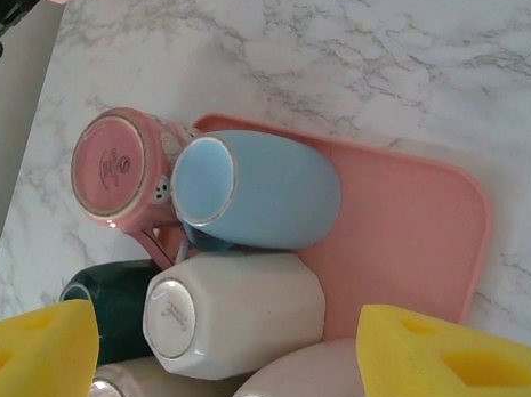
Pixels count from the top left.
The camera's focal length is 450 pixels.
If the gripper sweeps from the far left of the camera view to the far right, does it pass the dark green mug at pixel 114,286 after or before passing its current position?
before
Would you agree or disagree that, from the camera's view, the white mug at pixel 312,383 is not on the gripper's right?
disagree
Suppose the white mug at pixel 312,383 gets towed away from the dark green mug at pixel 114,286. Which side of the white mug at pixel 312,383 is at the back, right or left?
left
